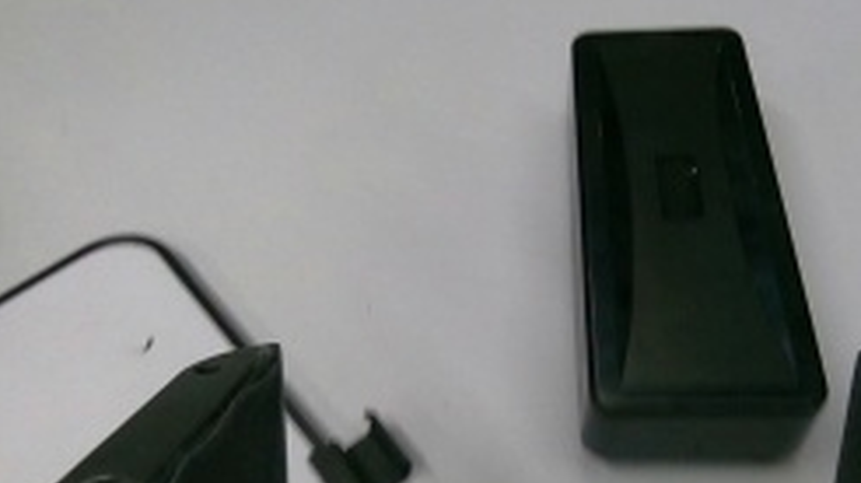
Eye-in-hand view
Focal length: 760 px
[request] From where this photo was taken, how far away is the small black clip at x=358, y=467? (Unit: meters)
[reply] 0.177 m
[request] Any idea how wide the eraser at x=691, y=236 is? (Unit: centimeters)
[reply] 4.7 cm
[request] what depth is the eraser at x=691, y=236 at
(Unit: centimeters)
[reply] 17.6 cm
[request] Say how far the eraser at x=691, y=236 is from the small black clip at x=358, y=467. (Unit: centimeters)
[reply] 9.4 cm
